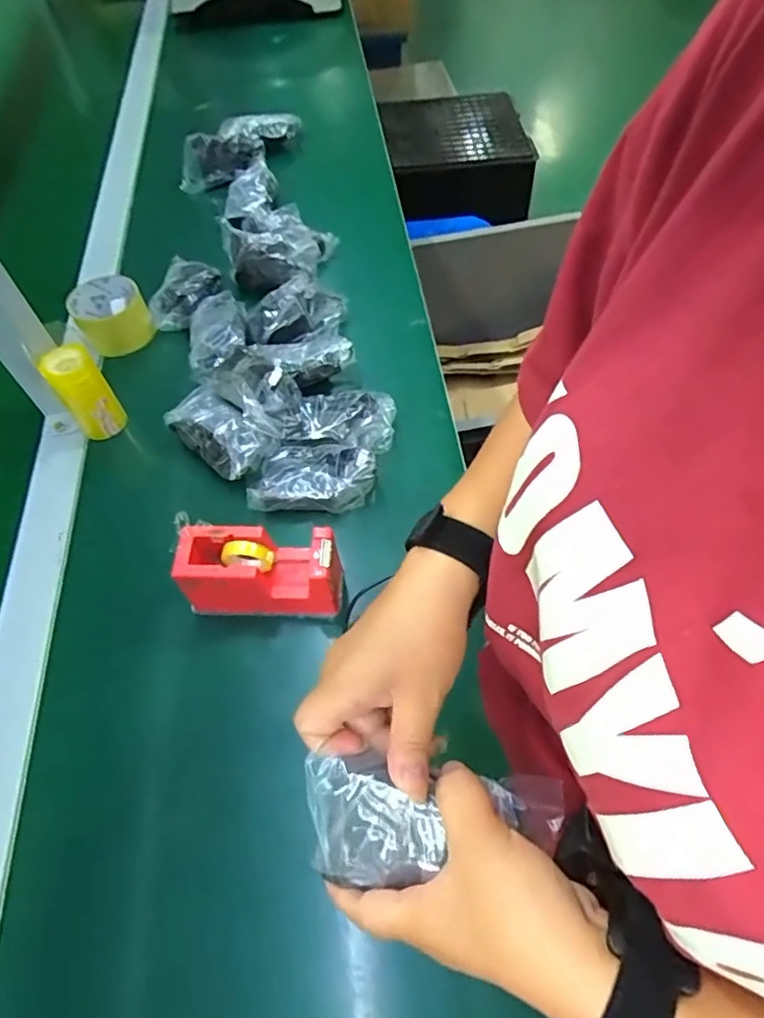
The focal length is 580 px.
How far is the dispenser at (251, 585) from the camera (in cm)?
50.8
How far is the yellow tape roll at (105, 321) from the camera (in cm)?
73.0
